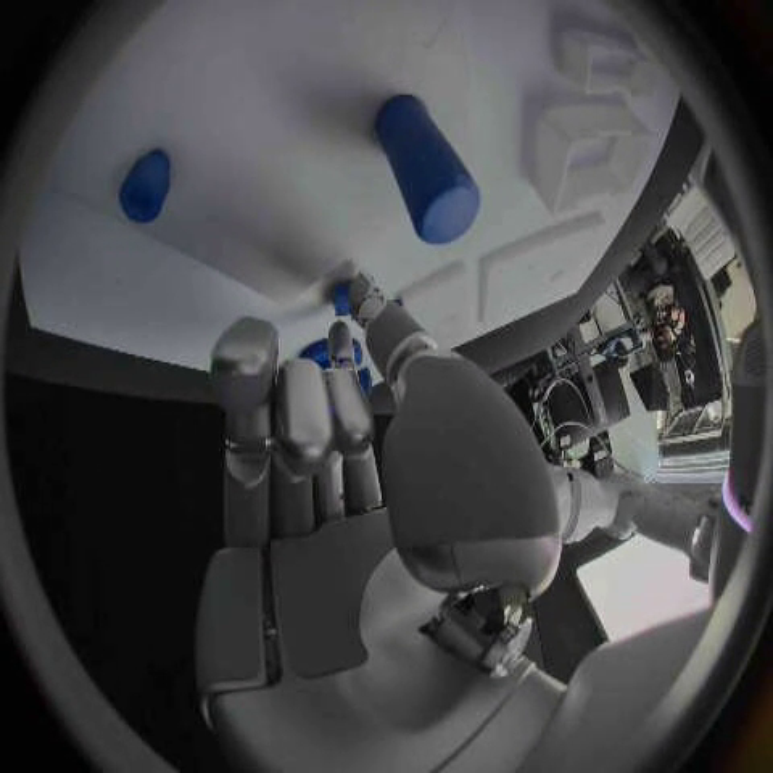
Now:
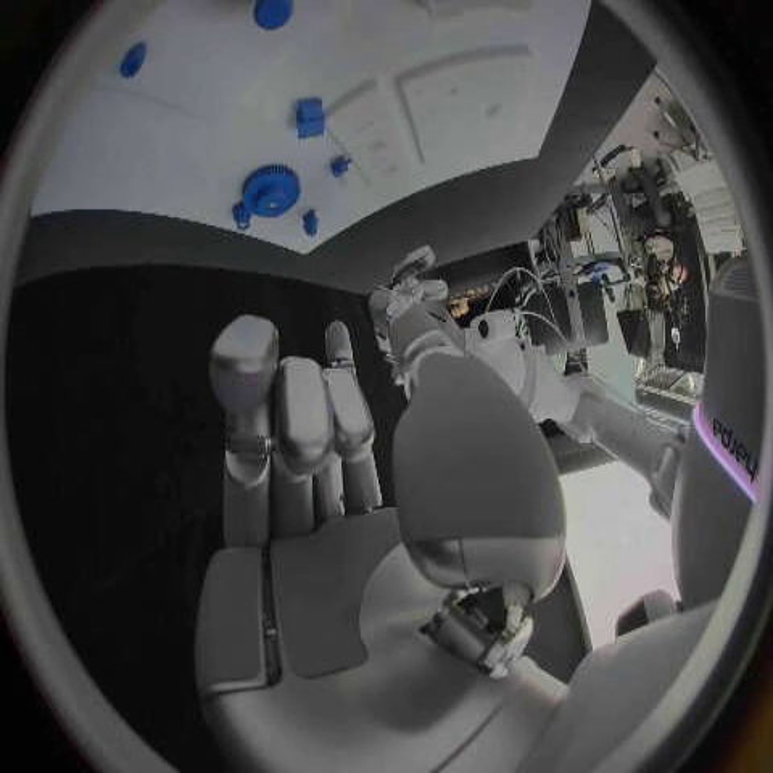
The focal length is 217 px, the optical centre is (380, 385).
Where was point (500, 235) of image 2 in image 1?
[528, 351]
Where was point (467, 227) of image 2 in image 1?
[502, 354]
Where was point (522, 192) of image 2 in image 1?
[556, 318]
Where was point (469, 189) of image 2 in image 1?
[513, 328]
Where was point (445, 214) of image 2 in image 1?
[485, 350]
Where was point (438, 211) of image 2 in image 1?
[481, 350]
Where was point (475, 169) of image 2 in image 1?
[524, 315]
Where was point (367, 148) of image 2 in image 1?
[438, 319]
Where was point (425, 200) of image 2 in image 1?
[472, 345]
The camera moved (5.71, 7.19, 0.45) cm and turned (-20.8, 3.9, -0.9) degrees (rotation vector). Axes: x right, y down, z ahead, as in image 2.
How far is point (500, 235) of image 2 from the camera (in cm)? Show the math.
Match in image 1: (528, 351)
Lens distortion: too large to triangulate
Depth by eye ≈ 49.4 cm
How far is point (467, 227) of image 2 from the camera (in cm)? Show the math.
Match in image 1: (502, 354)
Lens distortion: too large to triangulate
Depth by eye ≈ 42.7 cm
